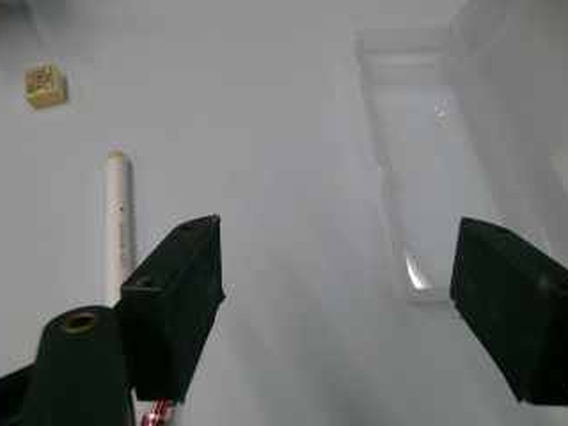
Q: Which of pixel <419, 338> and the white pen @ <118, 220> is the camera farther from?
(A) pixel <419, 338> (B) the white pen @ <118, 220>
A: B
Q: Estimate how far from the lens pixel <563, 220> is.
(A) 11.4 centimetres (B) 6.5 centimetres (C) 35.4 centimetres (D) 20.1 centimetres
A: D
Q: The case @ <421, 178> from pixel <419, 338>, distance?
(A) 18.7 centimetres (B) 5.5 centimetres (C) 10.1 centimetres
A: C
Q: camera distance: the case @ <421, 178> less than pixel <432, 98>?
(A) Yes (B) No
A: A
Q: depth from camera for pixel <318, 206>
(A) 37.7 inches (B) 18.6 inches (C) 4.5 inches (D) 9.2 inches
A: D
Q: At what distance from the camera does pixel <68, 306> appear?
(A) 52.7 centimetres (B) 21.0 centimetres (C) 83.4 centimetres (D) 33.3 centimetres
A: B
